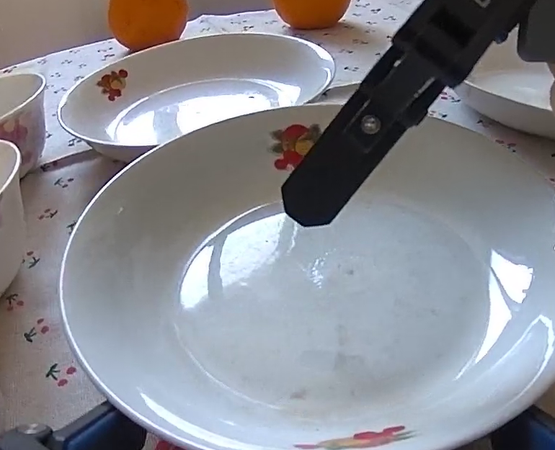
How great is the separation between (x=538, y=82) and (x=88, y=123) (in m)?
0.331

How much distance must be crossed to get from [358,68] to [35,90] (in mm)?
248

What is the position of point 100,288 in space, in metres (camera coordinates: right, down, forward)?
(-0.055, 0.019, 0.161)

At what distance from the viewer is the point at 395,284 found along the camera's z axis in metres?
0.182

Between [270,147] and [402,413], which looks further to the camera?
[270,147]

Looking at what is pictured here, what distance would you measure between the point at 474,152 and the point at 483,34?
0.091m

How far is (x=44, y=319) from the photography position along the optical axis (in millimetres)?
217

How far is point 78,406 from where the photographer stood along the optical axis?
7.00 inches

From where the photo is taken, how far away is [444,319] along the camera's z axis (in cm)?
16.7

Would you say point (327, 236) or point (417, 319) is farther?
point (327, 236)

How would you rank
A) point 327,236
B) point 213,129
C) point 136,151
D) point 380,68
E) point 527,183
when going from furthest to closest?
point 136,151 → point 213,129 → point 327,236 → point 527,183 → point 380,68

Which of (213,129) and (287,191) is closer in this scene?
(287,191)

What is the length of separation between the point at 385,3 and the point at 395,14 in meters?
0.046

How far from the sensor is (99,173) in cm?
31.7

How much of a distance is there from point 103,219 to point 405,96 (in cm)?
10.8

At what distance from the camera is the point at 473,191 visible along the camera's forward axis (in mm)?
199

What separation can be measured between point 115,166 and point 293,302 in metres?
0.189

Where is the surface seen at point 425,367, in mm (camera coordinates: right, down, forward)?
(45, 43, 155)

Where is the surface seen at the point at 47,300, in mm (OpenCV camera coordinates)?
(-105, 33, 227)

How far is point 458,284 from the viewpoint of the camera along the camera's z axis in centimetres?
17.8

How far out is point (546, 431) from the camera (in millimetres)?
96

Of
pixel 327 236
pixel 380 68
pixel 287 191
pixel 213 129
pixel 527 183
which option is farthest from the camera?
pixel 213 129

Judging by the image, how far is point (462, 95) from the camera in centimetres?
31.8
